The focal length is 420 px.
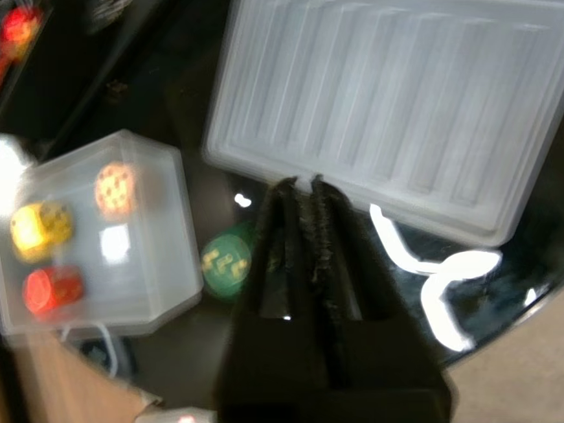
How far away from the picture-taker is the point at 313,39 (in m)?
0.364

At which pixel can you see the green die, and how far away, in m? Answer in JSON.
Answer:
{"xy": [225, 260], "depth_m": 0.370}

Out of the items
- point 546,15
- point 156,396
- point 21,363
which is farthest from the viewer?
point 21,363

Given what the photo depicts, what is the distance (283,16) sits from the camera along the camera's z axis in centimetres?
37.4

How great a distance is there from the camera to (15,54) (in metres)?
0.421

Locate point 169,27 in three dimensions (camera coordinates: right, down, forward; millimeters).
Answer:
(-119, -194, 431)

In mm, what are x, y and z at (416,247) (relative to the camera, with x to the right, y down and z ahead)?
(107, 29, 340)

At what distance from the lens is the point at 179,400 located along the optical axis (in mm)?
470

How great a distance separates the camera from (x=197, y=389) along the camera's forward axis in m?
0.455

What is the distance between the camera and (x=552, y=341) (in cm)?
65.9

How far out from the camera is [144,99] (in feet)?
1.500

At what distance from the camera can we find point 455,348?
1.077 feet

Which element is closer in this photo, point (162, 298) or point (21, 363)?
point (162, 298)

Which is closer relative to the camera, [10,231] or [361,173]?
[361,173]

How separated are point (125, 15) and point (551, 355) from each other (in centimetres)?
76.5

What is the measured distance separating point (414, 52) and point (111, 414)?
4.124 feet

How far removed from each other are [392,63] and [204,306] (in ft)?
0.969

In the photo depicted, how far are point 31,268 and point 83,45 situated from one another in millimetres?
293
